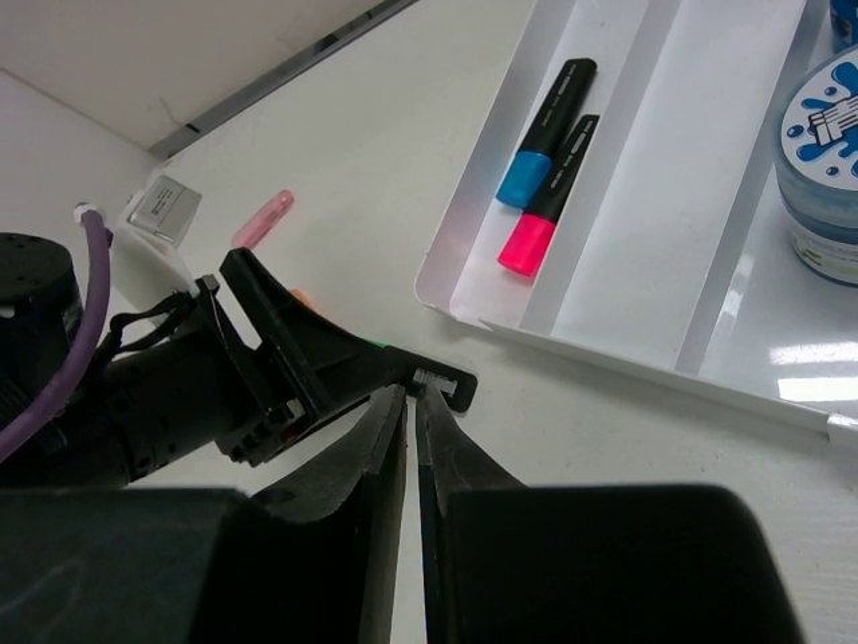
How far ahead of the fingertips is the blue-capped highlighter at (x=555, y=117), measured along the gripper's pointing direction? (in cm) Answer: 22.8 centimeters
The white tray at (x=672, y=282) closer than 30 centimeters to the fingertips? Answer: yep
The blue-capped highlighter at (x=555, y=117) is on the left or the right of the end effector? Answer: right
